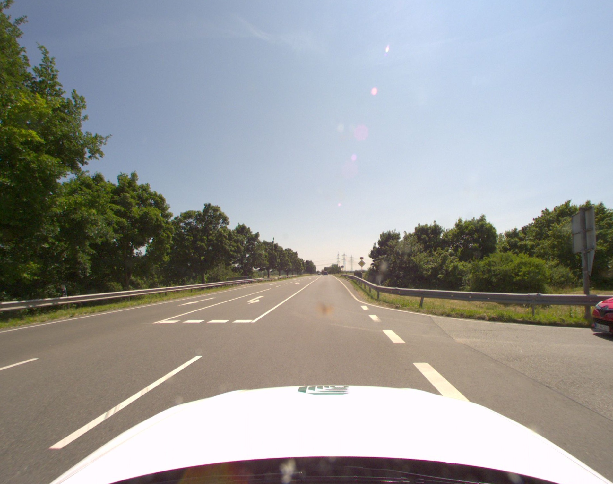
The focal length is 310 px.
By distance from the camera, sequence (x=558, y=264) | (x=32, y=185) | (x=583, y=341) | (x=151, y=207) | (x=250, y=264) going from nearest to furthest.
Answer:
(x=583, y=341)
(x=32, y=185)
(x=151, y=207)
(x=558, y=264)
(x=250, y=264)

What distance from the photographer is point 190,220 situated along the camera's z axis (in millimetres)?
34288

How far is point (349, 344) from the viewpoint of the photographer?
633 cm

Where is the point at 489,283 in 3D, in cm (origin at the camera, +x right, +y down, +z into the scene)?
(1651, 369, 2706)

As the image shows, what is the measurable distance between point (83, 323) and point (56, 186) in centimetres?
486

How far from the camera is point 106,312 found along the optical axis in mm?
13620

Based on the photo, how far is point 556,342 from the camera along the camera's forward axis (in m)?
6.08

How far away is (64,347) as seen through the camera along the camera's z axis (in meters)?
6.82

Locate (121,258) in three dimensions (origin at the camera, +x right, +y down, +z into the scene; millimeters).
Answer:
(-13614, 1323, 23657)

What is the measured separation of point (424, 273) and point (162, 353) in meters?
30.8

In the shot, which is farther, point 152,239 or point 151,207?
point 152,239

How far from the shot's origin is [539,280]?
25342 millimetres

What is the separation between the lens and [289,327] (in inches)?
336

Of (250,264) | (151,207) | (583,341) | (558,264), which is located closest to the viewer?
(583,341)

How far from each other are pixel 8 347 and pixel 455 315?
40.2 ft

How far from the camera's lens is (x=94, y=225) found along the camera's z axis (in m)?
15.2

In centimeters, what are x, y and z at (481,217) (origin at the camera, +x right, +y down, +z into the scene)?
(2269, -301, 3965)

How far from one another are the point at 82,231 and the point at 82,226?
0.73 feet

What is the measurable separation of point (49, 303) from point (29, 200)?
4035 millimetres

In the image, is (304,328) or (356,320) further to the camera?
(356,320)

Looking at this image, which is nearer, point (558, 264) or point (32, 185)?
point (32, 185)

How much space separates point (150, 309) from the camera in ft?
48.2

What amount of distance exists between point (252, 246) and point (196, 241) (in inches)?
757
